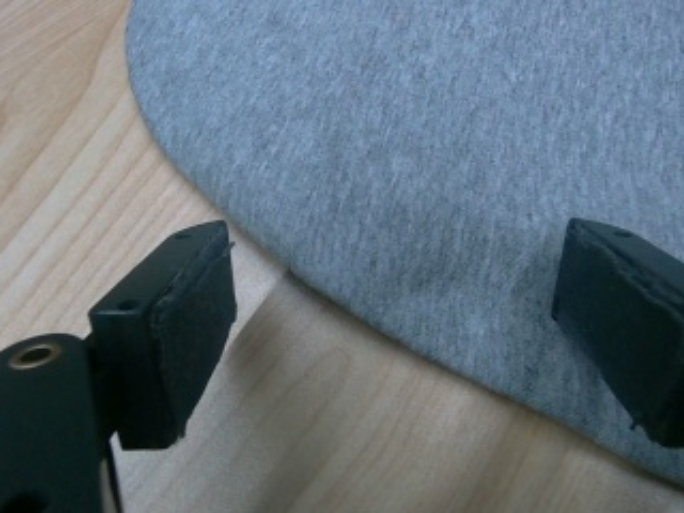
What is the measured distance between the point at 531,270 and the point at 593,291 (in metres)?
0.017

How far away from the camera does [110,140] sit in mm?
135

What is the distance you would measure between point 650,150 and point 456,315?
63 mm

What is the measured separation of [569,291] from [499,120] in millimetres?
48

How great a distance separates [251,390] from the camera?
10.3 cm

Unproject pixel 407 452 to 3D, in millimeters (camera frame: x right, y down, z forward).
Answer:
(13, 40, 95)

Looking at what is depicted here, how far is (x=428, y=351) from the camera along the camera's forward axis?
9.8cm

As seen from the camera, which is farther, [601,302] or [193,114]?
[193,114]

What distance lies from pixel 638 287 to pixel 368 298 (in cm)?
4.8

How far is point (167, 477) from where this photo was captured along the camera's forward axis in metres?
0.097

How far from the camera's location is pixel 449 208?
0.331 ft

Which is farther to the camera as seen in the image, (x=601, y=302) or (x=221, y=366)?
(x=221, y=366)

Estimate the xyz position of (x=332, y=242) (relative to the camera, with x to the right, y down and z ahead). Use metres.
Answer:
(-0.002, -0.003, 0.100)

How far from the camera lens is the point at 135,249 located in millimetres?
119

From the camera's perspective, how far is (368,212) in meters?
0.102

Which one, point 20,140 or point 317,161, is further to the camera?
point 20,140

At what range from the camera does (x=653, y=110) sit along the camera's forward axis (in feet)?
0.368
